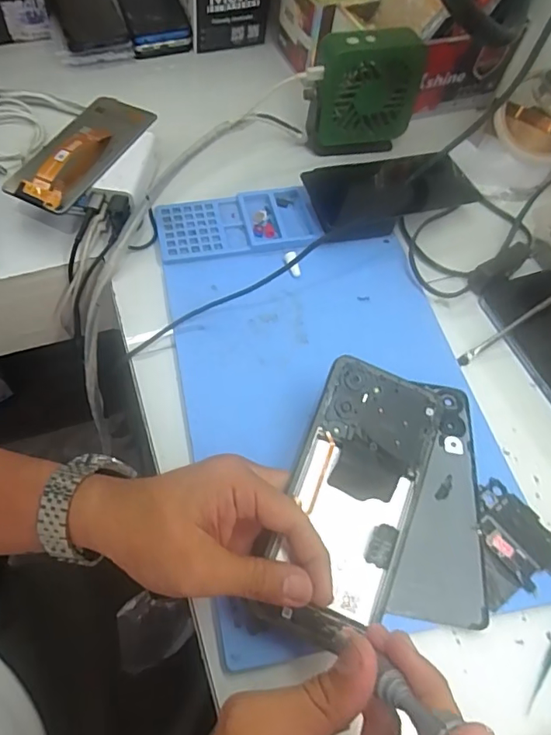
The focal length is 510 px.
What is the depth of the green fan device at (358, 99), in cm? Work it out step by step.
Opposite edges: (366, 30), (366, 153)
Actual size ~ 12.3 cm
Size in the image = 153 - 30 = 123 px
Distance from the camera = focal length * actual size / size in the image = 510 * 12.3 / 123 = 51.0 cm
